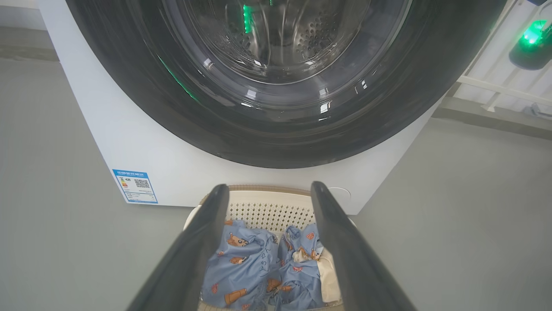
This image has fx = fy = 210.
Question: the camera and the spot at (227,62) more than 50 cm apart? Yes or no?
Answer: no

